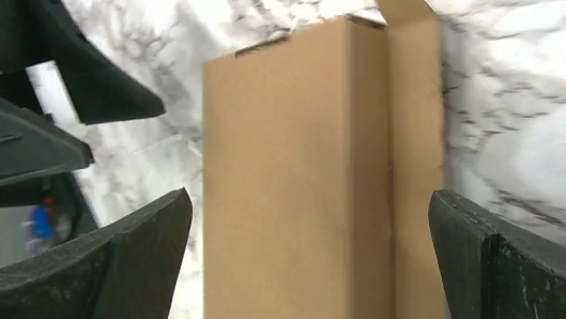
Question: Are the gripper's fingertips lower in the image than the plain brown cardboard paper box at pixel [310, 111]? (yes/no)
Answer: yes

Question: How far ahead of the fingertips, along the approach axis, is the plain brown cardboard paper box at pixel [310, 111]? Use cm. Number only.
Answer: 6.3

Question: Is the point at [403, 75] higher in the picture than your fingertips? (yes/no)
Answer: yes

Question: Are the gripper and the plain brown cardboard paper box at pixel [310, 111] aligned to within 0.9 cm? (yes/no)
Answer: no

